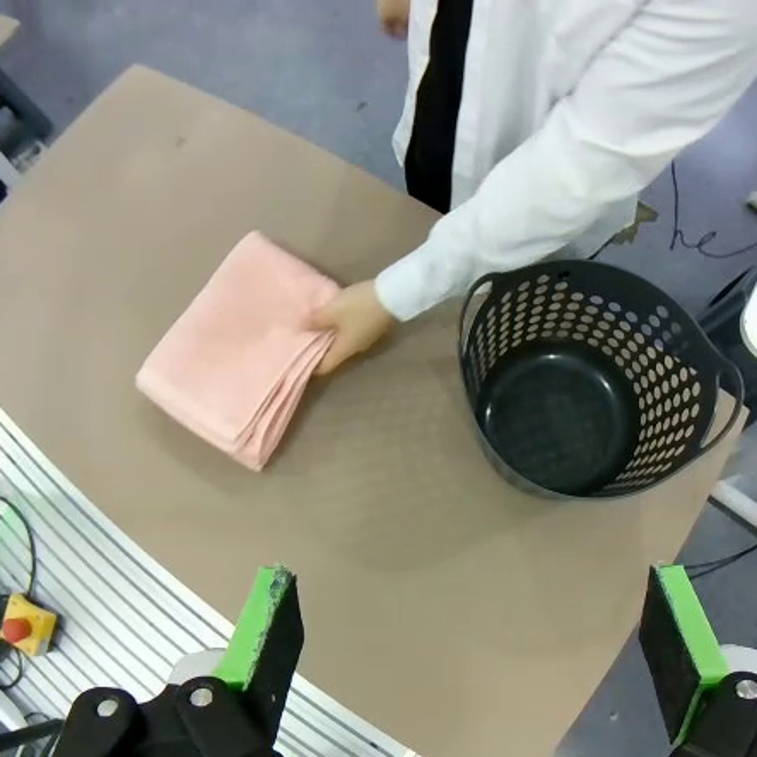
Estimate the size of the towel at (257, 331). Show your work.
Actual span ≈ 25.0 cm
Endpoints: (193, 431), (303, 261)
Apparent span = √((303 − 193)² + (431 − 261)²) = 202 px
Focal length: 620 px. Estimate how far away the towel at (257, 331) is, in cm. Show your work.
Distance = focal length × actual span ÷ apparent span = 620 × 25.0 ÷ 202 = 76.7 cm
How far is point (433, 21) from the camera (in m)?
0.572
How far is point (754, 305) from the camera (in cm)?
81.6
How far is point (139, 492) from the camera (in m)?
0.725
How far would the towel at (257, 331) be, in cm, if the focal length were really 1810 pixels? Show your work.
Distance = focal length × actual span ÷ apparent span = 1810 × 25.0 ÷ 202 = 224.0 cm
